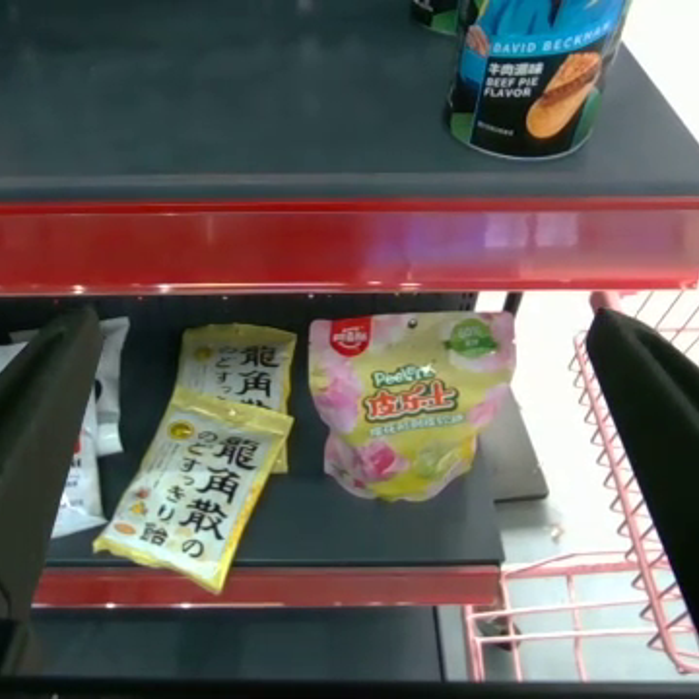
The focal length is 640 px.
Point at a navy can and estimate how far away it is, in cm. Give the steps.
Position in the image: (538, 45)
Opposite edges: (457, 61), (603, 84)
Apparent span = sqrt((603 - 457)**2 + (84 - 61)**2) = 148 px
Actual span ~ 6.1 cm
Depth = focal length * actual span / apparent span = 640 * 6.1 / 148 = 26.4 cm
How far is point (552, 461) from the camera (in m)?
1.321
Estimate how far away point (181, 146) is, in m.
0.290
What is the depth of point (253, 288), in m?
0.280
